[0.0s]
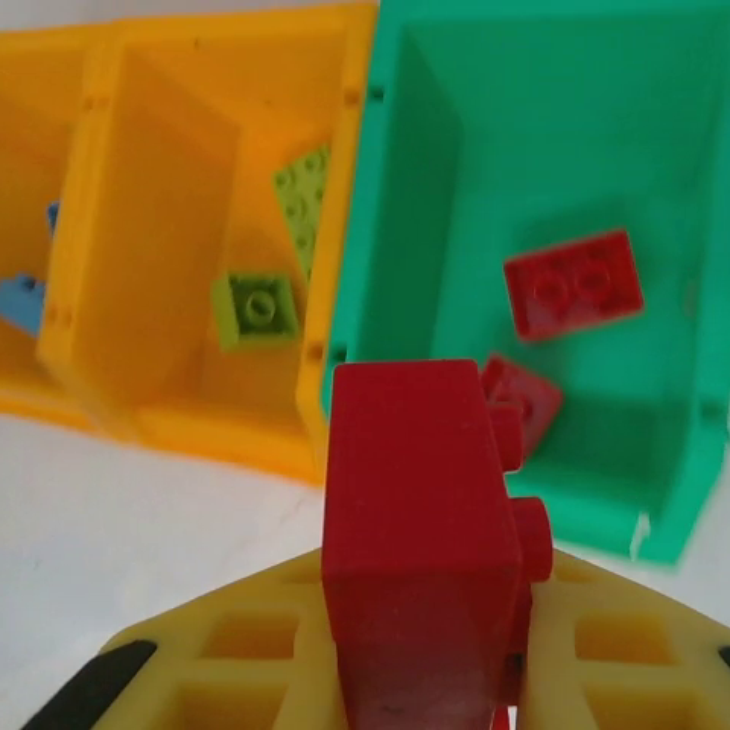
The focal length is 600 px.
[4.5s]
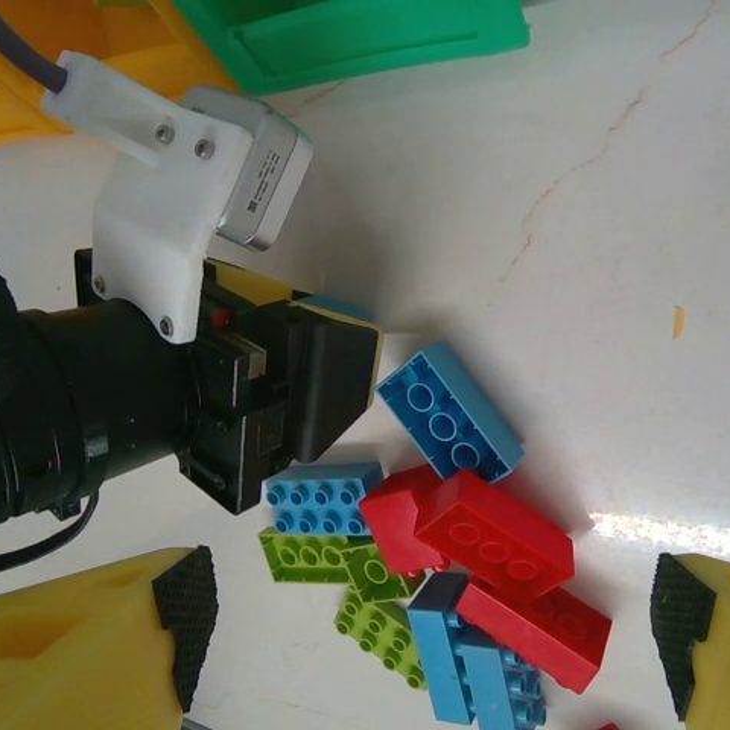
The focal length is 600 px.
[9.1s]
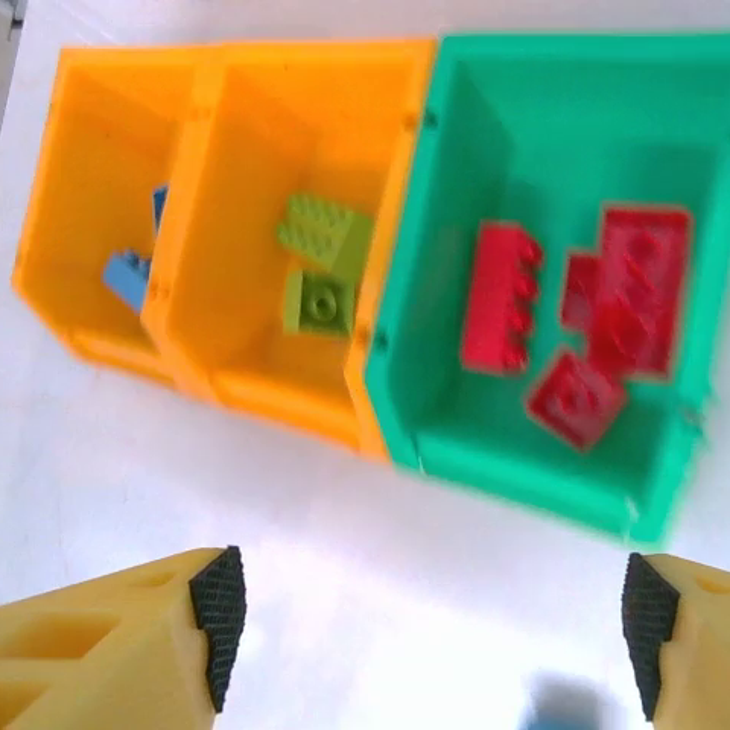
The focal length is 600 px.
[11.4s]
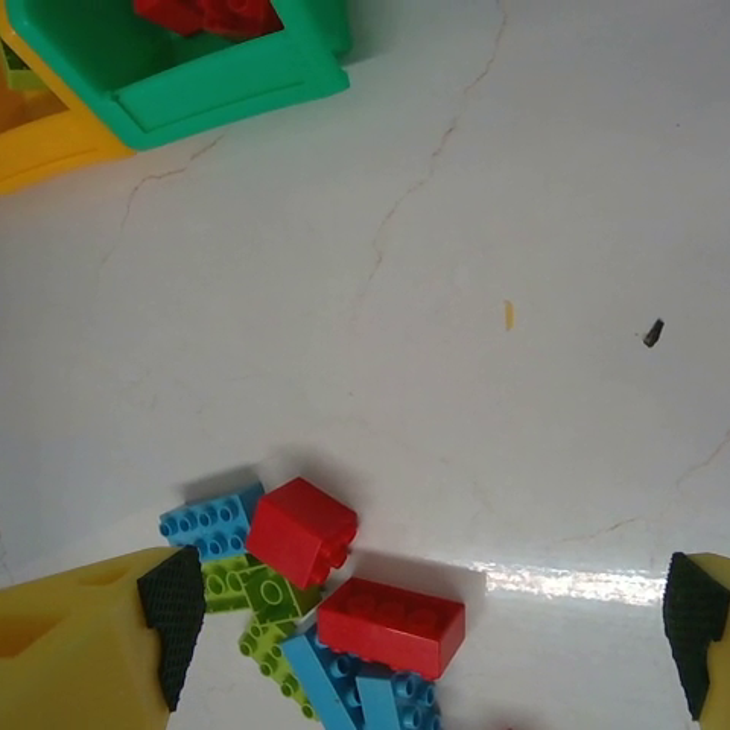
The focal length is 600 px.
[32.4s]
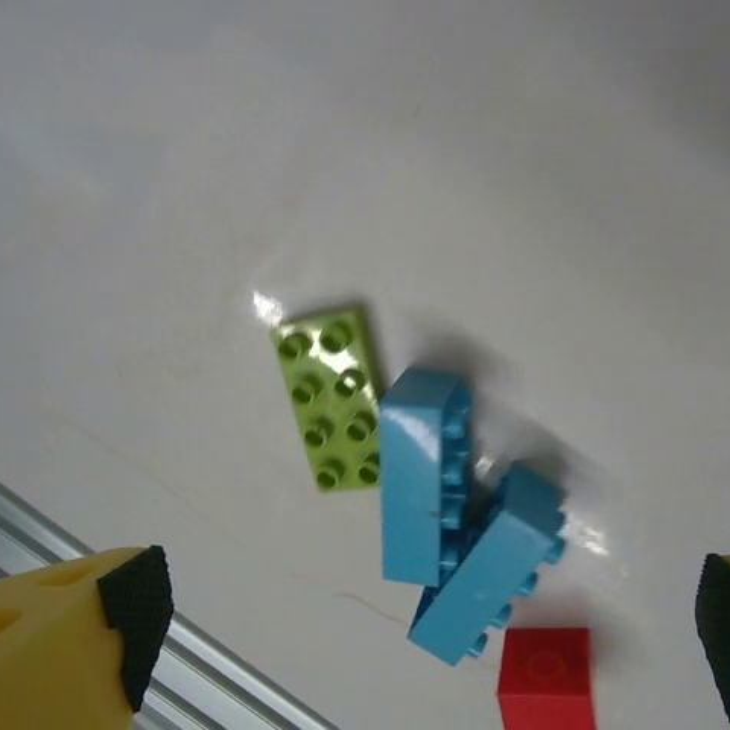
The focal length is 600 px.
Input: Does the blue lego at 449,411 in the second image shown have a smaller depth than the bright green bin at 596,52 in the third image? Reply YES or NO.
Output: NO
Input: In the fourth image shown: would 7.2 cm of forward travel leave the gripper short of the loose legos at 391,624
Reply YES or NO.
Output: YES
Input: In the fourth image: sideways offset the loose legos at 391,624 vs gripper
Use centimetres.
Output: left by 1.8
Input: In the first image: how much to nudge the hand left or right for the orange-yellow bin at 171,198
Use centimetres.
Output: left by 11.9
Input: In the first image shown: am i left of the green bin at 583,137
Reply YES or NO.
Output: YES
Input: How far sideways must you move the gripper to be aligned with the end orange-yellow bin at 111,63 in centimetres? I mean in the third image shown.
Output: left by 17.3
